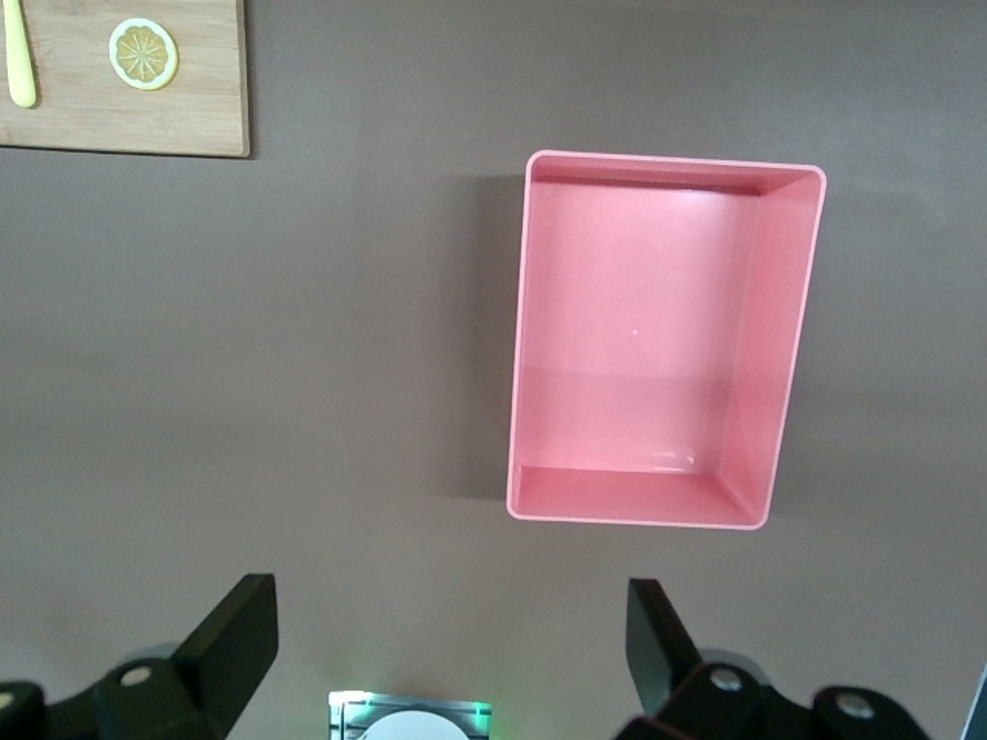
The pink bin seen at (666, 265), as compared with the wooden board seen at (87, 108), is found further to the right in the image.
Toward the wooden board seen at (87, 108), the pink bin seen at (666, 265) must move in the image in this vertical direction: up.
